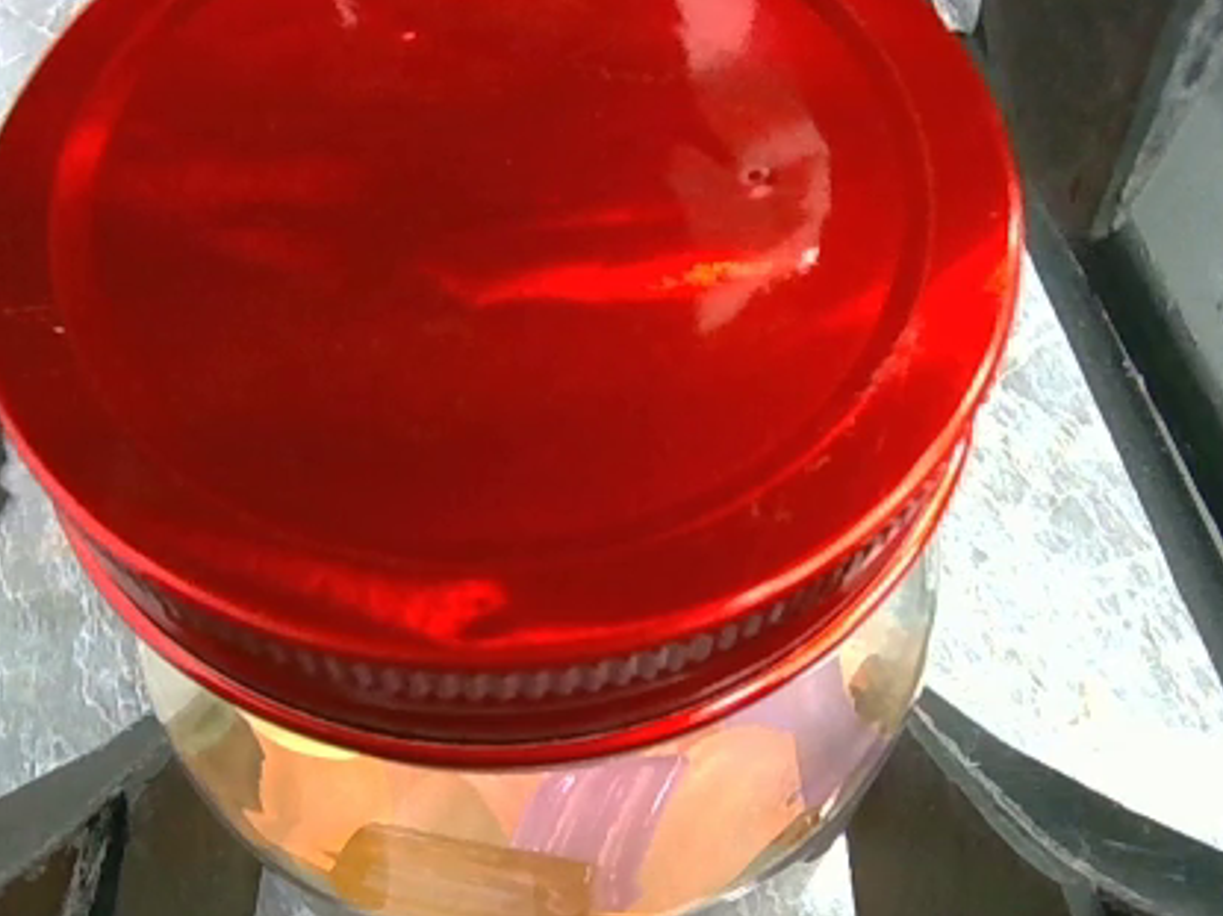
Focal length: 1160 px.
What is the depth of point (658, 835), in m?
0.082
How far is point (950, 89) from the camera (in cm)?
6.9
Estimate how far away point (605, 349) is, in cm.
6.3
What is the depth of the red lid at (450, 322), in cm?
6.9
